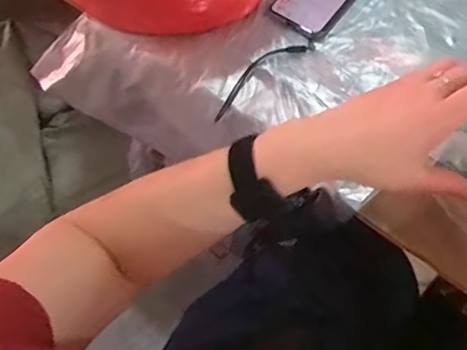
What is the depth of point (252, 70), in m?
0.594
